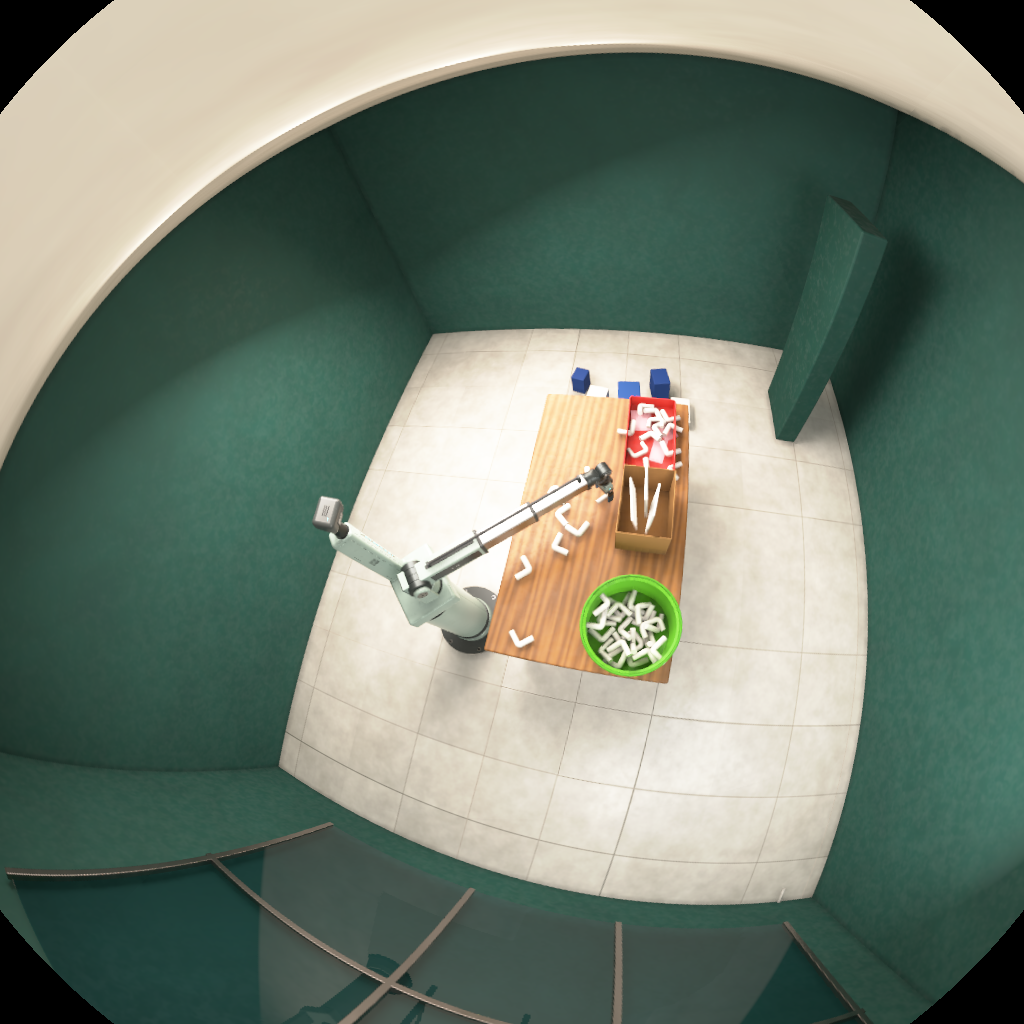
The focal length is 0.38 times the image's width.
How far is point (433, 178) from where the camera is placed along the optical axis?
234.5 centimetres

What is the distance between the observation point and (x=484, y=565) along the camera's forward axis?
2808 millimetres

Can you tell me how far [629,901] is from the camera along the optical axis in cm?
153.3

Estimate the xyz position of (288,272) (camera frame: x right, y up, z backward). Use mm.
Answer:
(-1602, 1717, -2115)

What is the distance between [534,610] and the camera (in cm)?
186.5

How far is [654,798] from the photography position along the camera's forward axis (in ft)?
6.117

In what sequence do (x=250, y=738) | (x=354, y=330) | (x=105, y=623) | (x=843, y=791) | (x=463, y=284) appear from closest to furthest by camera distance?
(x=105, y=623) → (x=843, y=791) → (x=250, y=738) → (x=354, y=330) → (x=463, y=284)

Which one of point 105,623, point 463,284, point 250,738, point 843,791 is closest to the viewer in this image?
point 105,623

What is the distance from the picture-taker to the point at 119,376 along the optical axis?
119.3 centimetres

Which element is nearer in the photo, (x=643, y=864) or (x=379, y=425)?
(x=643, y=864)

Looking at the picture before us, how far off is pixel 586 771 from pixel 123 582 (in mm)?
2943

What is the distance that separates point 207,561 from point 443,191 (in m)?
3.317

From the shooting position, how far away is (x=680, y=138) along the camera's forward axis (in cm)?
162.8

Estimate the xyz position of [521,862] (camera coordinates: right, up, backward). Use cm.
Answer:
(6.2, -229.3, -183.3)

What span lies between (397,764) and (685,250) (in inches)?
178.79

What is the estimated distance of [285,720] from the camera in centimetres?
256.2

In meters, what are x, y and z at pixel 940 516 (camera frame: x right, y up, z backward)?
(2.452, -0.026, -1.261)

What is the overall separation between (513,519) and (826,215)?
2629mm

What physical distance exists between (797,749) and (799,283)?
360.8cm

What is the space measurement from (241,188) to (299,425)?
6.031 feet

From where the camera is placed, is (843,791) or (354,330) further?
(354,330)

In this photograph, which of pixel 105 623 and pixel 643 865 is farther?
pixel 643 865

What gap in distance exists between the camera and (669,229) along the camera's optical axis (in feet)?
7.767
